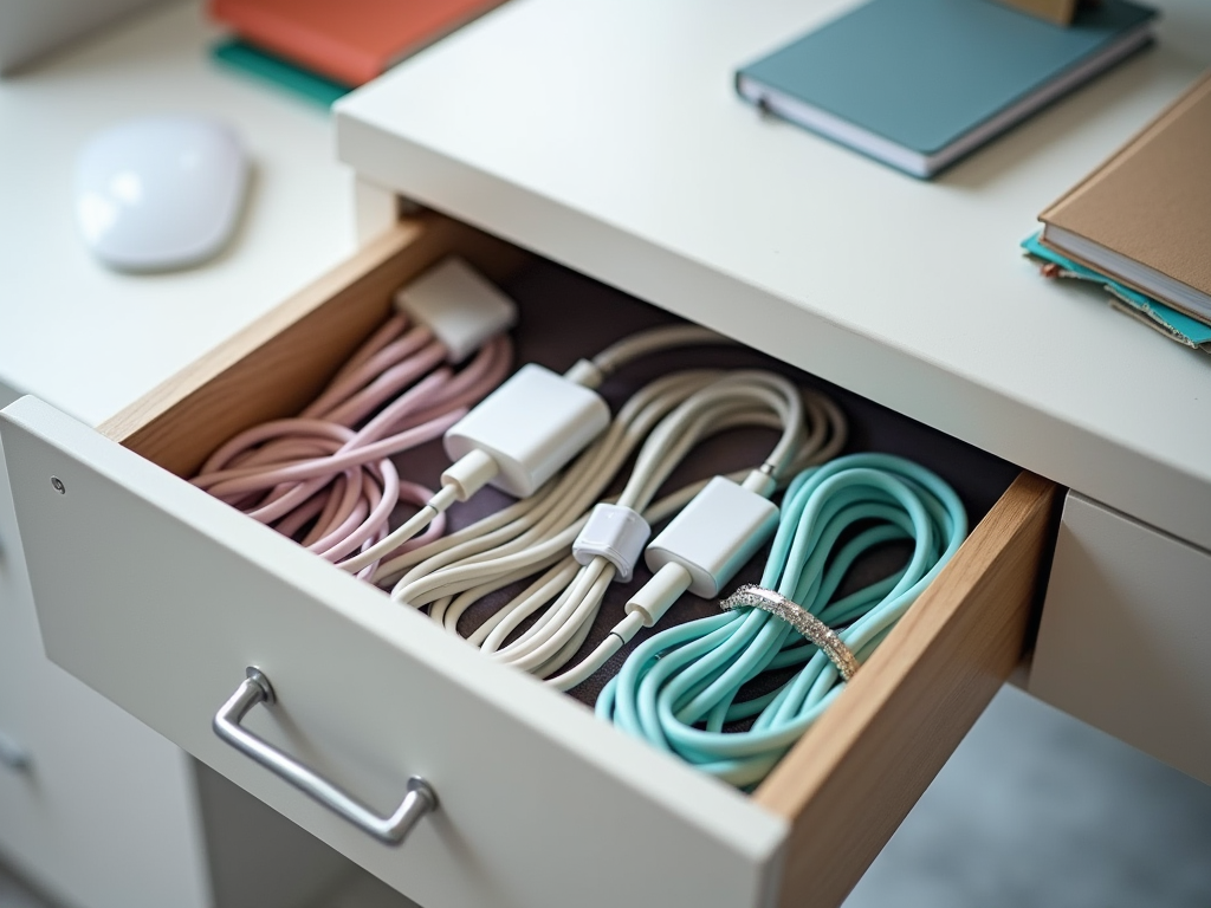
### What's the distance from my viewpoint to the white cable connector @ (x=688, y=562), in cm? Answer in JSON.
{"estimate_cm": 89.9}

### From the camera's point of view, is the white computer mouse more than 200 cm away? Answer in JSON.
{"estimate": false}

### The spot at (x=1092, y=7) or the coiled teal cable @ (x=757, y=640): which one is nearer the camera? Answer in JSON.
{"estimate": "coiled teal cable @ (x=757, y=640)"}

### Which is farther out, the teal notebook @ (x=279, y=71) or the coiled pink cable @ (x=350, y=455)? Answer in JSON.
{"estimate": "teal notebook"}

